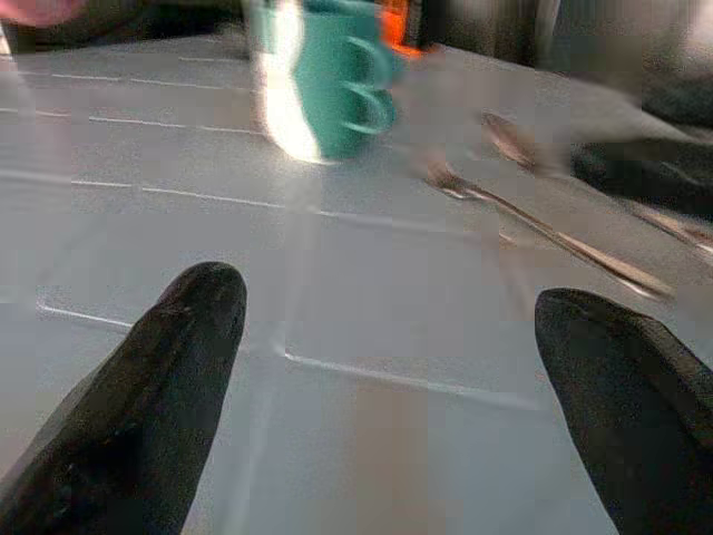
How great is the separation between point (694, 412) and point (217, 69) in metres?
0.557

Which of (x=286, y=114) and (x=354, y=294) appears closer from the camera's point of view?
(x=354, y=294)

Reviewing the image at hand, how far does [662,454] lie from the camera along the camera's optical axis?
63mm

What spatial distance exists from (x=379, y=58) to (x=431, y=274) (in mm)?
145

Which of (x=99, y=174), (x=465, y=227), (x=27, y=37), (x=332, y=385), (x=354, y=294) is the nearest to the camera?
(x=332, y=385)

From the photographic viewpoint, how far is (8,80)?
47.5 centimetres

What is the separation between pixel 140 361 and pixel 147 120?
37.7 cm

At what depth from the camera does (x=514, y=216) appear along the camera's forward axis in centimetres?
27.1

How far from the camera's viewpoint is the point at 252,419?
0.154 metres

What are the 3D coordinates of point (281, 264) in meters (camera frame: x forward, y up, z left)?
(0.226, 0.000, 0.040)

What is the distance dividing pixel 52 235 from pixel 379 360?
0.636 feet

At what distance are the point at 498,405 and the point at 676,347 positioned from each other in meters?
0.099

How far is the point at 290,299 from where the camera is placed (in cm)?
20.5

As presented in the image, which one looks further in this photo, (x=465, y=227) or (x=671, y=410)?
(x=465, y=227)

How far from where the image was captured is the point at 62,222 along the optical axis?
0.254 metres

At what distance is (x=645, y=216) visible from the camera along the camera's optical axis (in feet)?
0.908

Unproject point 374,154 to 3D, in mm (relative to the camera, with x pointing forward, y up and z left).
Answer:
(339, 82, -10)

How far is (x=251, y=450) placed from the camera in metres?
0.144

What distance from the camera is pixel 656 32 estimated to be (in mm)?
832

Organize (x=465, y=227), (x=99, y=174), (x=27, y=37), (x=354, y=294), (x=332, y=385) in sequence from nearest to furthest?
(x=332, y=385) → (x=354, y=294) → (x=465, y=227) → (x=99, y=174) → (x=27, y=37)

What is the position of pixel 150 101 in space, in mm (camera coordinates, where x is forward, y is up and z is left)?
(423, 153, 198)

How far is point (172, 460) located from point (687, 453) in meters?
0.071

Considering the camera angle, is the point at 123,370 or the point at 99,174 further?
the point at 99,174
